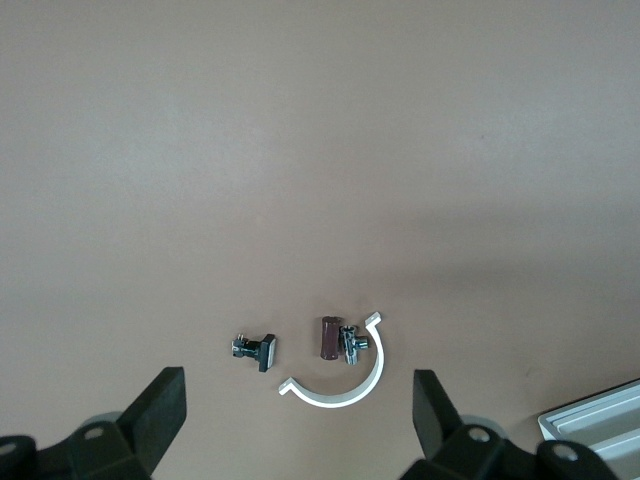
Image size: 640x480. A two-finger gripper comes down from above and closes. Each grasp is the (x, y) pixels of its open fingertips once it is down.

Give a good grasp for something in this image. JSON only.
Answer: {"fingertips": [[262, 374], [263, 327]]}

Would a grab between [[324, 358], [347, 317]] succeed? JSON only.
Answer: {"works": true}

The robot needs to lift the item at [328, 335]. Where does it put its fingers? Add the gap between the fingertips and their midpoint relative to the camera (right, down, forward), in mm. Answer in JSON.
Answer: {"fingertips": [[317, 335], [371, 346]], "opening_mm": 86, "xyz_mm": [33, 151, 604]}

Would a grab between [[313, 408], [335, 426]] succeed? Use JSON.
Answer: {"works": false, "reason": "misses"}

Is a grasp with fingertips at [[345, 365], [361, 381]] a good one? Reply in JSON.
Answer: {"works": false, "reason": "misses"}

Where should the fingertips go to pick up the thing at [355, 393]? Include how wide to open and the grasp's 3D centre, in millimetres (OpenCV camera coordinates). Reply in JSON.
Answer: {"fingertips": [[353, 370], [370, 402]], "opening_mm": 63, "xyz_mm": [62, 228, 619]}

